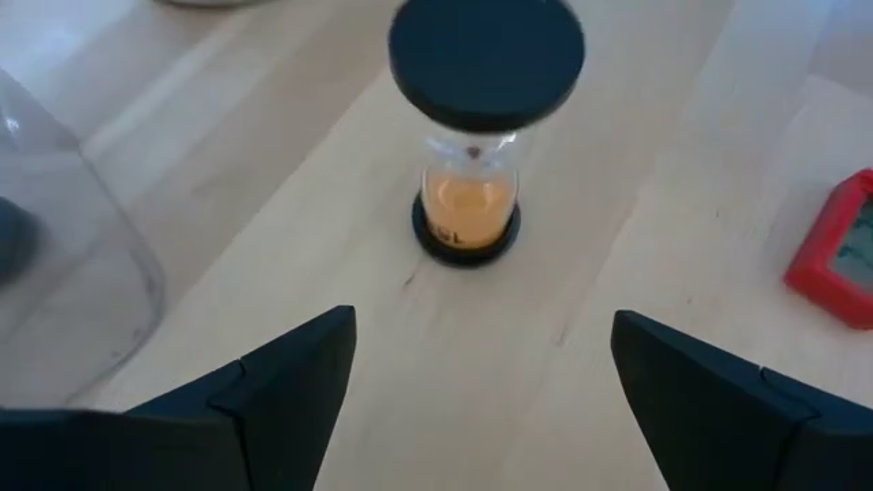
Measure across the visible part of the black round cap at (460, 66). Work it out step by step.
True size ~ 4.3 cm
Edge pixels: (392, 66), (581, 66)
Apparent size = 581 - 392 = 189 px
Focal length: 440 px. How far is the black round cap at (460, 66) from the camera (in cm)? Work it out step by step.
Depth = focal length * true size / apparent size = 440 * 4.3 / 189 = 10.0 cm
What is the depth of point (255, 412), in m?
0.062
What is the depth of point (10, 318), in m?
0.175
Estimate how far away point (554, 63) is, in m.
0.100
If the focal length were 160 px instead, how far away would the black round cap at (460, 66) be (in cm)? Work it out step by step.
Depth = focal length * true size / apparent size = 160 * 4.3 / 189 = 3.6 cm
